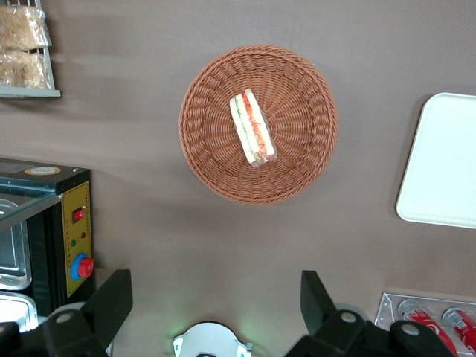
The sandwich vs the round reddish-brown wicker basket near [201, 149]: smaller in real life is the sandwich.
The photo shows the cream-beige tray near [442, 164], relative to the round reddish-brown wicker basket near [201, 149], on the right.
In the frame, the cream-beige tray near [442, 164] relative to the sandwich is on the right.
